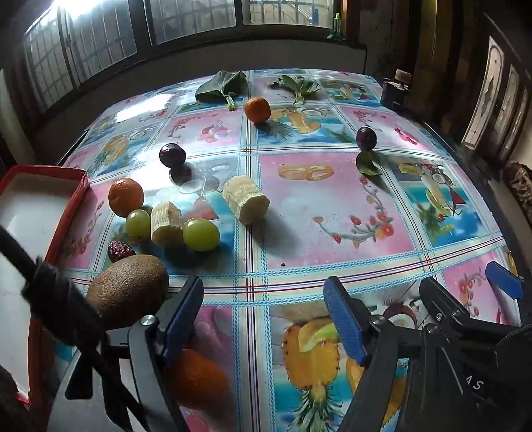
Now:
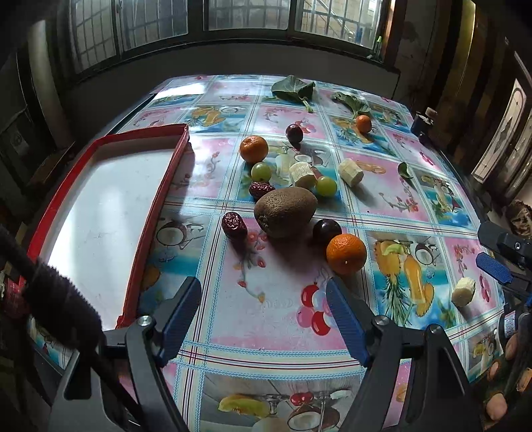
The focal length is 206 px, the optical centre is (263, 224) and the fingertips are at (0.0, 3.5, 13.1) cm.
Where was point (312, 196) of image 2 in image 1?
[155, 266]
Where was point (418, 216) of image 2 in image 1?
[394, 246]
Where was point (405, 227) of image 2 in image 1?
[363, 278]
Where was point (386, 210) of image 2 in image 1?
[323, 253]
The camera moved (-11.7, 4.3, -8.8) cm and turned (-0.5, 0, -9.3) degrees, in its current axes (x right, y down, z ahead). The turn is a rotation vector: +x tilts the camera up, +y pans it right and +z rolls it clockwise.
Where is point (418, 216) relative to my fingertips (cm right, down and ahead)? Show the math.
Match in image 1: (394, 246)
Lens distortion: too large to triangulate
Depth ≈ 22.7 cm
Right of the camera ≈ 21.6 cm
Down from the camera ≈ -1.1 cm
From the fingertips = (right, down, depth) - fingertips = (21.6, -1.1, 22.7) - (0.0, 3.5, 13.1) = (21.6, -4.6, 9.6) cm
If I closed now, would that point be between the fingertips? no
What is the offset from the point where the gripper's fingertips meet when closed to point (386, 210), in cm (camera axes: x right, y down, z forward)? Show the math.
Match in image 1: (323, 253)
Lens distortion: too large to triangulate
Depth ≈ 22.8 cm
Right of the camera ≈ 15.6 cm
Down from the camera ≈ -1.8 cm
From the fingertips = (right, down, depth) - fingertips = (15.6, -1.8, 22.8) - (0.0, 3.5, 13.1) = (15.6, -5.3, 9.7) cm
If I closed now, would that point be between the fingertips? no
